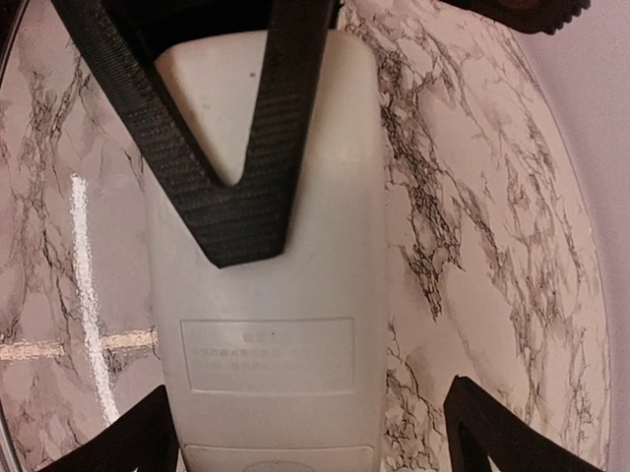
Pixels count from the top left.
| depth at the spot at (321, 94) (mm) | 66 |
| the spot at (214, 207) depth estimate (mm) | 61 |
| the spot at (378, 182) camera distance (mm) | 69 |
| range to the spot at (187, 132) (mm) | 61 |
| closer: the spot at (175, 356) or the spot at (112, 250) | spot at (175, 356) |
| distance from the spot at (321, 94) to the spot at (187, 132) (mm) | 28 |
